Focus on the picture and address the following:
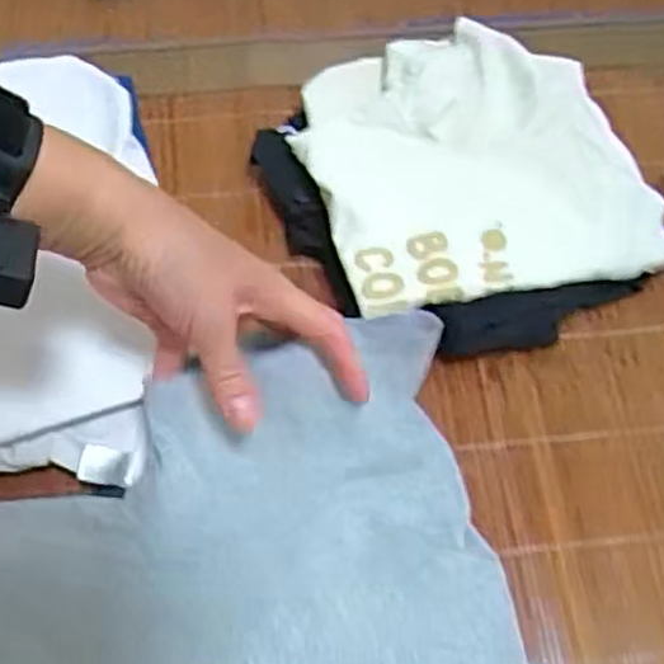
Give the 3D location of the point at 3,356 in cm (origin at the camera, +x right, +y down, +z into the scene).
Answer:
(-20.1, 1.5, 50.9)

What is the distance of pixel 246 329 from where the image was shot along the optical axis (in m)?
0.472

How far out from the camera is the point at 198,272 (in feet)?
1.225

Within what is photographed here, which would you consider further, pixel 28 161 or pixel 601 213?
pixel 601 213

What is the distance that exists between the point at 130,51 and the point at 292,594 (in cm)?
46.0

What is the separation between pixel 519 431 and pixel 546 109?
230 mm

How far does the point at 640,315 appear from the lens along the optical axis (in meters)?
0.600

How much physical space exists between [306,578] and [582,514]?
0.198m

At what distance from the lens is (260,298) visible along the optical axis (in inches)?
15.91

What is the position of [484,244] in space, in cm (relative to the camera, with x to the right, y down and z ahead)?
(9.8, -5.6, 54.6)

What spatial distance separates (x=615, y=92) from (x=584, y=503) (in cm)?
35.5

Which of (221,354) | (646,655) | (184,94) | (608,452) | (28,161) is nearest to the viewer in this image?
(28,161)

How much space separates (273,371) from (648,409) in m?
0.272

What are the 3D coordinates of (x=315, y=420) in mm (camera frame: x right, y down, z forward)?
(-9, 50, 471)

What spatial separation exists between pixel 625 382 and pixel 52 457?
14.88 inches

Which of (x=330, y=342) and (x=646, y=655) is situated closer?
(x=330, y=342)

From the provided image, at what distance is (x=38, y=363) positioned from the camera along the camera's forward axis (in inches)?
20.11

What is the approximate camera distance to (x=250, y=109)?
65.5cm

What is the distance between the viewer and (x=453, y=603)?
47.2cm

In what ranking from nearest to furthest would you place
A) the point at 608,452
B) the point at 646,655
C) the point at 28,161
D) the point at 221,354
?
1. the point at 28,161
2. the point at 221,354
3. the point at 646,655
4. the point at 608,452

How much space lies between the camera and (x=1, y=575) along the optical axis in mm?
433

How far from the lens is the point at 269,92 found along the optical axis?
65.9 cm

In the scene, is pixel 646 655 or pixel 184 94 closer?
pixel 646 655
